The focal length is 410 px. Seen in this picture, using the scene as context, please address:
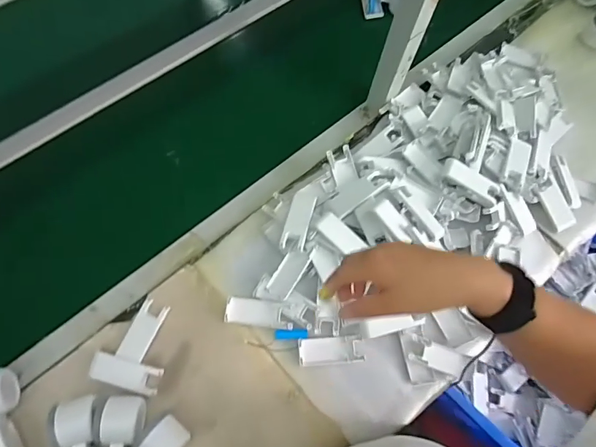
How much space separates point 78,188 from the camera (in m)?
0.83

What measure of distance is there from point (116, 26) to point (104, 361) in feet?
2.40

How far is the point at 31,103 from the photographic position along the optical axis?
0.95 meters

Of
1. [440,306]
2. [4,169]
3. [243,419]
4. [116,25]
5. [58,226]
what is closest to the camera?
[440,306]

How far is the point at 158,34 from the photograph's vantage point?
93.8 centimetres

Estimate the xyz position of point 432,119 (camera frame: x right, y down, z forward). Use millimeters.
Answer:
(237, -184, 720)

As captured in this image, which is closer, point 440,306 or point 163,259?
point 440,306

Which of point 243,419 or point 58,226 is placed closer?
point 243,419

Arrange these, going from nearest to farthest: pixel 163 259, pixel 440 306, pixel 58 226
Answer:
1. pixel 440 306
2. pixel 163 259
3. pixel 58 226

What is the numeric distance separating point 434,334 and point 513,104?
0.43 meters

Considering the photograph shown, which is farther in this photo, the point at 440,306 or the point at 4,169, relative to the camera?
the point at 4,169

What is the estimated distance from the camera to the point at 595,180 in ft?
2.45

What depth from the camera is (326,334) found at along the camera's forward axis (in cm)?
62.3

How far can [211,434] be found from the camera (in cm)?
58.2

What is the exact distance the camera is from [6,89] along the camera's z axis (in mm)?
919

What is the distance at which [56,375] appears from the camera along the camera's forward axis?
1.925 feet

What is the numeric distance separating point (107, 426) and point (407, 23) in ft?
2.26

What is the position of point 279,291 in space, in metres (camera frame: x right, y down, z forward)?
(-0.029, 0.105, 0.628)

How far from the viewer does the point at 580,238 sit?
693 mm

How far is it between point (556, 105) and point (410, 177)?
337 millimetres

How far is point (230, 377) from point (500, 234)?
1.604 feet

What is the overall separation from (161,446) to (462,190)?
23.46 inches

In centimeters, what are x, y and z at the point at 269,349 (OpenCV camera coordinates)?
(-4.4, 19.1, 61.7)
